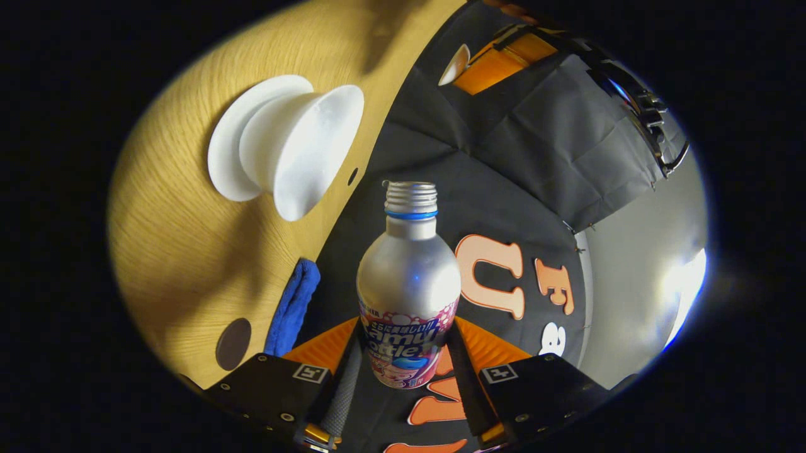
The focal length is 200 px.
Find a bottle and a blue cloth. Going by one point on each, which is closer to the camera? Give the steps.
Bottle: at (408, 283), depth ≈ 9.2 cm
Blue cloth: at (289, 308), depth ≈ 30.4 cm
Compare the depths: 9.2 < 30.4
Answer: bottle
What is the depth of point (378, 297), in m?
0.095
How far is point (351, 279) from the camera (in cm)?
53.3
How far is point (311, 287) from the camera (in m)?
0.349
